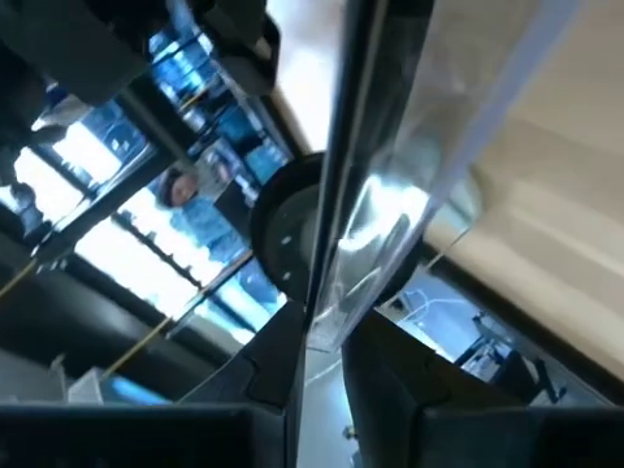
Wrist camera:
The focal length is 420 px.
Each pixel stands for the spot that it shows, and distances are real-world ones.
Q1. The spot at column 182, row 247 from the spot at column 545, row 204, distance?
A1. 3.62 m

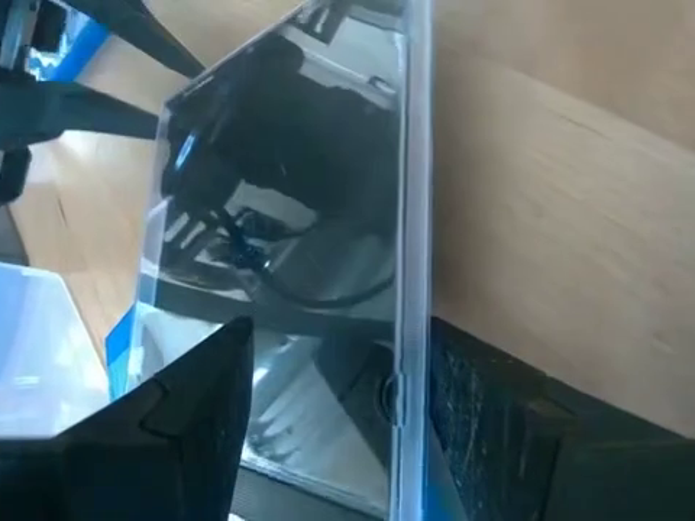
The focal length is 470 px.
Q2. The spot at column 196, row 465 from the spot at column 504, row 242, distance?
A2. 0.08 m

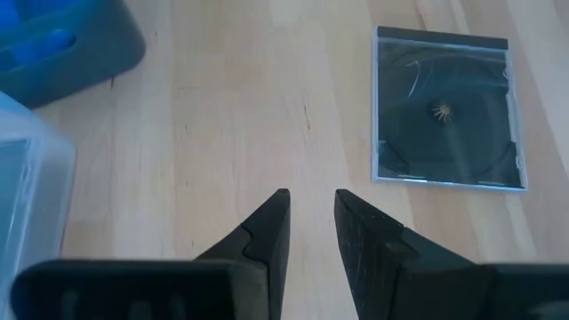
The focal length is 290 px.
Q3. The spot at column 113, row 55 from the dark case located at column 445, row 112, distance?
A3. 0.28 m

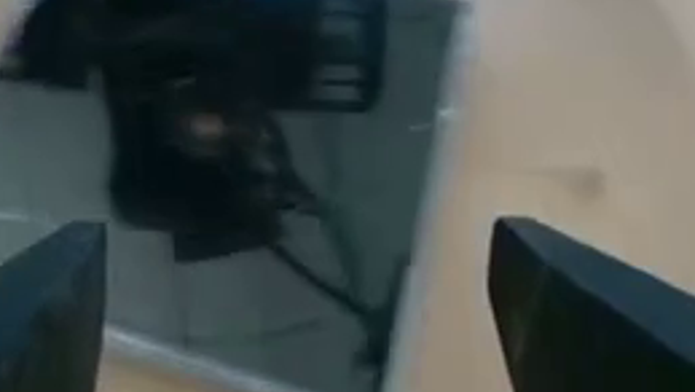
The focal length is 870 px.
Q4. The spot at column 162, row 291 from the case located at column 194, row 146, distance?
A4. 0.04 m

